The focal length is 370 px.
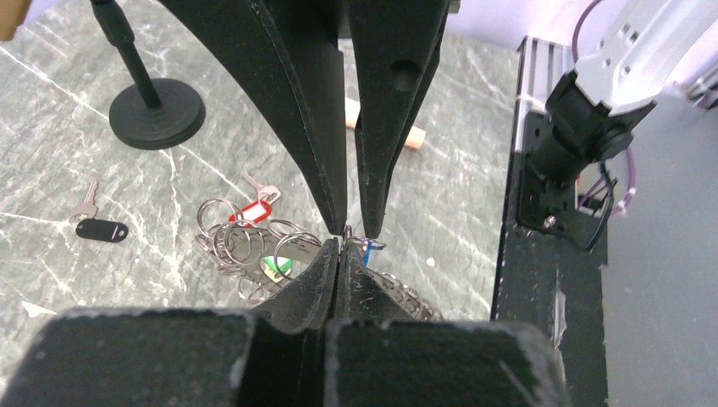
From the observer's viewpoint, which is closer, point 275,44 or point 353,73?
point 275,44

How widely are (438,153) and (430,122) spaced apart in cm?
5.5

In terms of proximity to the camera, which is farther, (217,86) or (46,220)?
(217,86)

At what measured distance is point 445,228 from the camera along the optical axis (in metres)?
0.427

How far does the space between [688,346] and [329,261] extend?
46.5cm

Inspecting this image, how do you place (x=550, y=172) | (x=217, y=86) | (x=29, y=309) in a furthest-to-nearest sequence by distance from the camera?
(x=217, y=86), (x=550, y=172), (x=29, y=309)

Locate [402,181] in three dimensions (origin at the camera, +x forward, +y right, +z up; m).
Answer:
(0.454, 0.055, 0.030)

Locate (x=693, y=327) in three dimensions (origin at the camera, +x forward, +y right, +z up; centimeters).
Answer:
(39.5, 36.5, -13.3)

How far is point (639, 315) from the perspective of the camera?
39.4 cm

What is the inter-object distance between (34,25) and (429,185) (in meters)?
0.603

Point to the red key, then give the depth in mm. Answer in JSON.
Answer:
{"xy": [255, 209], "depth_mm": 406}

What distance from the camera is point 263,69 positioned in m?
0.091

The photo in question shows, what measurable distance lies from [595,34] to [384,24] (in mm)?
696

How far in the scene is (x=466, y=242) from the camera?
42.1 cm

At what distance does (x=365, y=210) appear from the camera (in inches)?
5.30

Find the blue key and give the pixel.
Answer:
(368, 248)

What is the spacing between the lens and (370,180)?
121mm

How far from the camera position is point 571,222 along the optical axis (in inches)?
17.31

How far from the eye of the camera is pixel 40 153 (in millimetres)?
417
